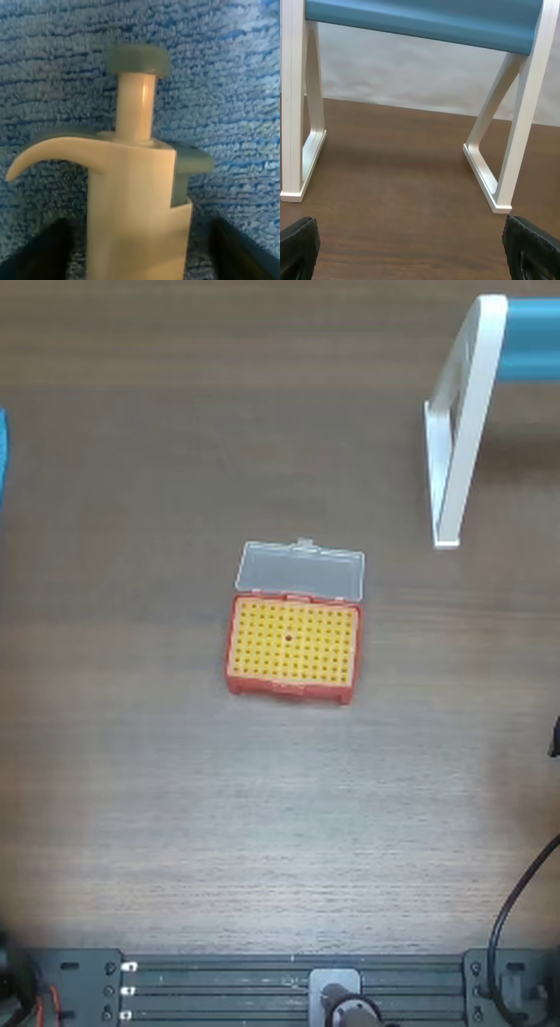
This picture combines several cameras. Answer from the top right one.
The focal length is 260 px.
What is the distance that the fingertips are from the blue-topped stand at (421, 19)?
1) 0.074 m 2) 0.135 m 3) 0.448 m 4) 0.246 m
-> 4
